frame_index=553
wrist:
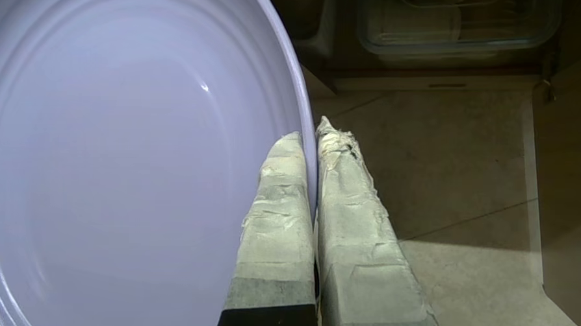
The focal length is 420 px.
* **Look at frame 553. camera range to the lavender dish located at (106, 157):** 178 mm.
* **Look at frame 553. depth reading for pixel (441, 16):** 691 mm.
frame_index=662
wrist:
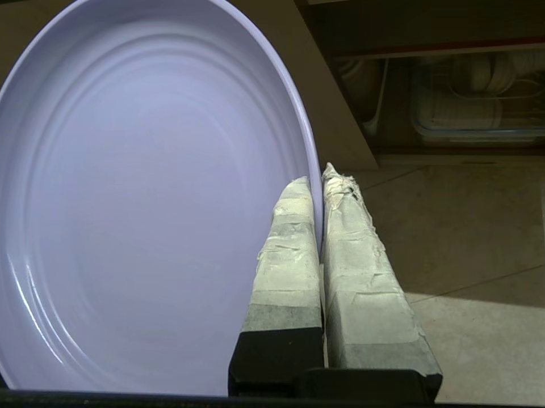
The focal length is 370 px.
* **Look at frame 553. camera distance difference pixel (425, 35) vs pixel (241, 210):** 532 mm.
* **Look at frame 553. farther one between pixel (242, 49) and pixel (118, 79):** Pixel (118, 79).
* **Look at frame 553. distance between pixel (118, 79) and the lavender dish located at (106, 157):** 34 mm.
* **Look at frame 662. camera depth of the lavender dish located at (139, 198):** 184 mm.
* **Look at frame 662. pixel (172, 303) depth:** 174 mm.
